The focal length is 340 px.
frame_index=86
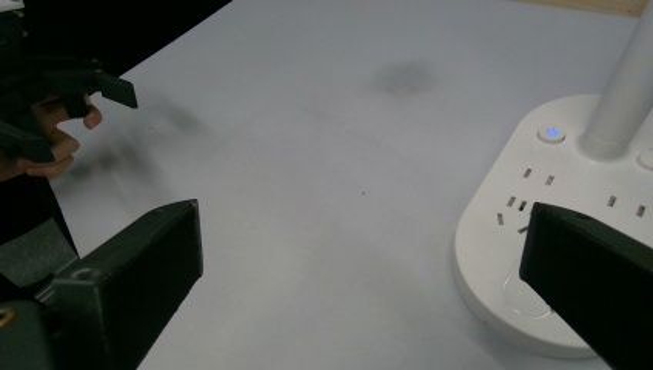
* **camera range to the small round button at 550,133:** 218 mm
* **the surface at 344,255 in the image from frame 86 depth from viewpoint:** 244 mm
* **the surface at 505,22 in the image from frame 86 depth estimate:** 344 mm
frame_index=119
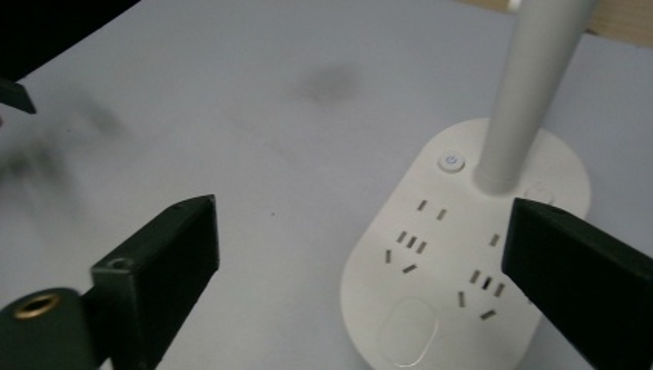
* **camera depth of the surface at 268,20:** 406 mm
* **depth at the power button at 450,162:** 211 mm
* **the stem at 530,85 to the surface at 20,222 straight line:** 434 mm
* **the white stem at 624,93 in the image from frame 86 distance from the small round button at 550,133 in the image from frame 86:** 54 mm
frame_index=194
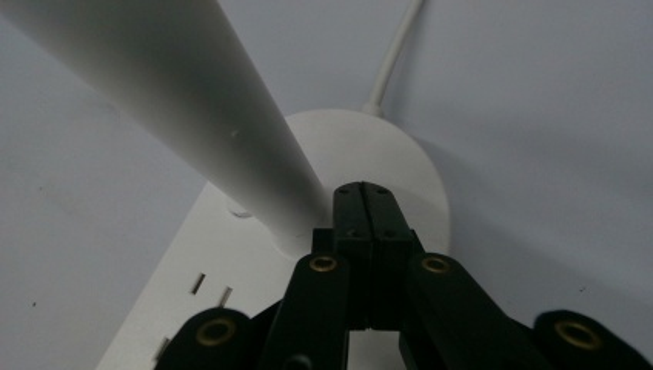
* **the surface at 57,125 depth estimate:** 227 mm
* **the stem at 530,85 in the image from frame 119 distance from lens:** 129 mm
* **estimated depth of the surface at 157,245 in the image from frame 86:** 70 mm
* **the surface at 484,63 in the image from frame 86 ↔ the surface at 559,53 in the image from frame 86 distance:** 62 mm
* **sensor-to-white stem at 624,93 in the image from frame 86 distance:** 165 mm
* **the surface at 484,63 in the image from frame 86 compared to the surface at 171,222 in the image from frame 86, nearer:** The surface at 171,222 in the image from frame 86
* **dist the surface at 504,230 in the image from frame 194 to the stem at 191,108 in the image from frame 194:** 128 mm
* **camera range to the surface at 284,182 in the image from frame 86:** 302 mm
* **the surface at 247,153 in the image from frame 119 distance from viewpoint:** 301 mm
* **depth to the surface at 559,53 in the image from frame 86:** 299 mm
